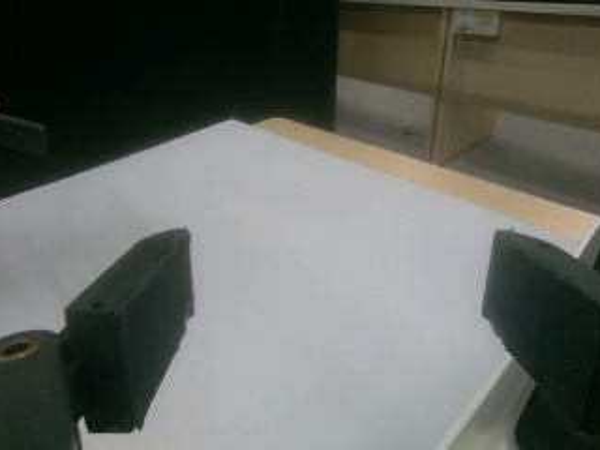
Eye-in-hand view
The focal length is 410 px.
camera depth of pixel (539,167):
189 cm
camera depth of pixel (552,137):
215 cm
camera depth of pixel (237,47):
110 cm
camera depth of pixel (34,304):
35 cm
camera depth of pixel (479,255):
37 cm
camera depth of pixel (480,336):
30 cm
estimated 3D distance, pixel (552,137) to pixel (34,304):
244 cm
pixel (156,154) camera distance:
59 cm
